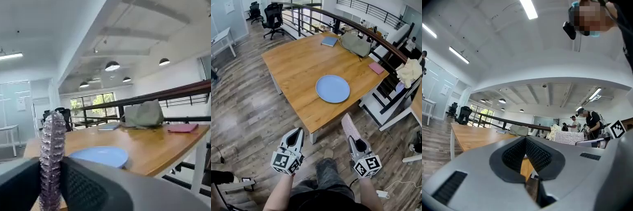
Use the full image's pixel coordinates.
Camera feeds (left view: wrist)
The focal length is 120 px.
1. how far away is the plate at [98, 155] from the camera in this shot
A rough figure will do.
Maybe 2 feet.
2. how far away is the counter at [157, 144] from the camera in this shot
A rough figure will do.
Maybe 2 feet.
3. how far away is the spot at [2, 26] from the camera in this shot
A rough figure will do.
Maybe 7 feet.
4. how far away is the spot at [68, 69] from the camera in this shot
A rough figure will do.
Maybe 11 feet.
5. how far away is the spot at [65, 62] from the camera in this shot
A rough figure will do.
Maybe 10 feet.
